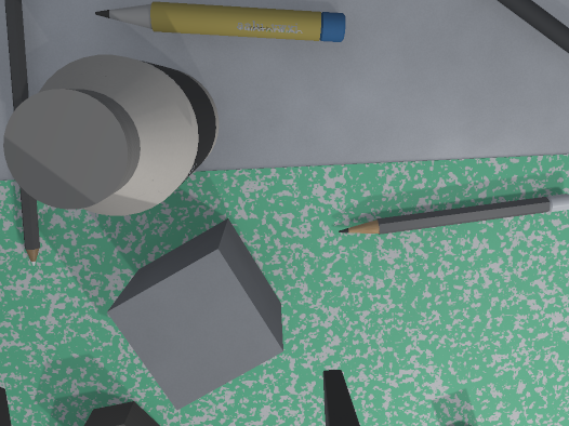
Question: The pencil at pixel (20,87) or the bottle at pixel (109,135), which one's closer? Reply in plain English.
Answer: Comparing the bottle at pixel (109,135) and the pencil at pixel (20,87), the smaller distance from the camera belongs to the bottle.

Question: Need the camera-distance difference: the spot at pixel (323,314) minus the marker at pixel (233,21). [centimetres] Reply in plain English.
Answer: The front-to-back separation from the marker at pixel (233,21) back to the spot at pixel (323,314) is 4.6 centimeters.

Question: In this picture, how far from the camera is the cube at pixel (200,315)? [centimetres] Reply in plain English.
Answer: Seen from the camera, the cube at pixel (200,315) lies at a depth of 21.9 centimeters.

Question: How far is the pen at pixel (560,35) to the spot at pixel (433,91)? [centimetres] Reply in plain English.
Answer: The vector from the pen at pixel (560,35) to the spot at pixel (433,91) has a length of 6.4 centimeters.

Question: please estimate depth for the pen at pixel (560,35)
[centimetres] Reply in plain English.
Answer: The estimated depth of the pen at pixel (560,35) from the camera is 24.2 centimeters.

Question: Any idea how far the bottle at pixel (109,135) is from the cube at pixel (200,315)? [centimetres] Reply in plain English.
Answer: The distance from the bottle at pixel (109,135) to the cube at pixel (200,315) is 10.9 centimeters.

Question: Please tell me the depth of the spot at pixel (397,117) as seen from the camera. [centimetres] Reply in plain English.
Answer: The distance between the lens and the spot at pixel (397,117) is 25.7 centimeters.

